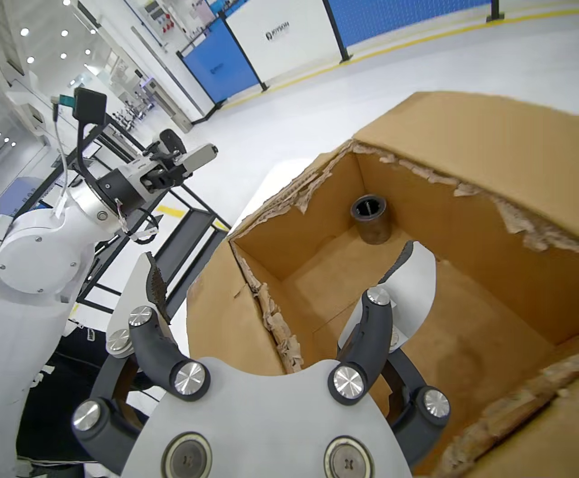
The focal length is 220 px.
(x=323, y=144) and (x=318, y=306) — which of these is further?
(x=323, y=144)

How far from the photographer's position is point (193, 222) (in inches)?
59.51

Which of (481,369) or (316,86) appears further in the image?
(316,86)

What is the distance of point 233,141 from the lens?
9.544 feet

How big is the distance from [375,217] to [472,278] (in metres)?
0.15

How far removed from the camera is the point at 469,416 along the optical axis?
20.0cm

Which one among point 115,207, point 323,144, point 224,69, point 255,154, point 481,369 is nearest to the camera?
point 481,369

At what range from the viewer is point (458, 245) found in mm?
248

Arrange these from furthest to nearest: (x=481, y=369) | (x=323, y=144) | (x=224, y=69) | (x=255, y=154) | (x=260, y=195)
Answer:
1. (x=224, y=69)
2. (x=255, y=154)
3. (x=323, y=144)
4. (x=260, y=195)
5. (x=481, y=369)

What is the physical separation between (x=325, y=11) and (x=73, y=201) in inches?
123.67

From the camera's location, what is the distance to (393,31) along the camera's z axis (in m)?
2.03

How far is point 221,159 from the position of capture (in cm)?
276.7

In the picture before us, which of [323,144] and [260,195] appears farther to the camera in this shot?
[323,144]

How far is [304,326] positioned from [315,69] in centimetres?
340.7

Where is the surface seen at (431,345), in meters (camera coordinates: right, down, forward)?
(0.189, 0.135, 0.252)

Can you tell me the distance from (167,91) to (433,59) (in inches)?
163.42

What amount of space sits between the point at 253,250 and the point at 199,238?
1098 millimetres

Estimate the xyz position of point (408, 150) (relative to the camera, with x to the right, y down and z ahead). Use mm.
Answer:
(145, -92, 230)

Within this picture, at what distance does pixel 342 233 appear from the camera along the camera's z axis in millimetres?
410

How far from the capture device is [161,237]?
7.906ft

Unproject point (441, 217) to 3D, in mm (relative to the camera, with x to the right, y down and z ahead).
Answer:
(189, -19, 238)

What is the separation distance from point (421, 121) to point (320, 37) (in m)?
3.13

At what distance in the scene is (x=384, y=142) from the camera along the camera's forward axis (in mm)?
256
